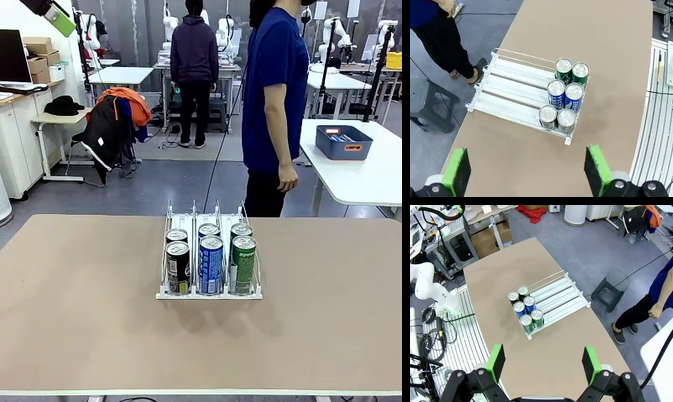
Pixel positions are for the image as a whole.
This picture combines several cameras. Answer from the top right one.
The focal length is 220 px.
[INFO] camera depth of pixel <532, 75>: 79.2 centimetres
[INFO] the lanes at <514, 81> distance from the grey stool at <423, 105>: 88.2 centimetres
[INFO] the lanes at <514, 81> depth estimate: 79.2 centimetres
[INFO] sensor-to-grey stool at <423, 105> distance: 132.8 centimetres
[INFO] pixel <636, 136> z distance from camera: 68.7 centimetres
